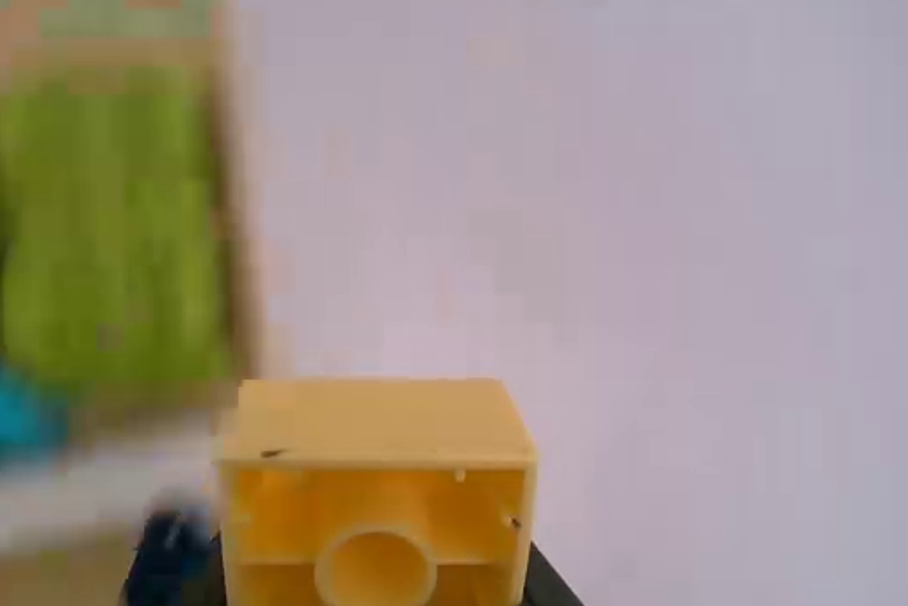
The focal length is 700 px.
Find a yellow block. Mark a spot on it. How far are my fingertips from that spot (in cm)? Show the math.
Where the fingertips would meet: at (371, 581), depth: about 9.5 cm
Yellow block: at (376, 430), depth: about 7.5 cm
Forward = object depth - fingertip depth = 7.5 - 9.5 = -2.0 cm
Right of the fingertips: about 0.0 cm
Down from the fingertips: about -2.4 cm
Distance = sqrt(forward^2 + right^2 + down^2) = sqrt((-2.0)^2 + 0.0^2 + (-2.4)^2) = 3.1 cm
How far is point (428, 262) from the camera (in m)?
0.218
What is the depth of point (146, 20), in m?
0.206
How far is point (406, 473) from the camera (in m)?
0.074
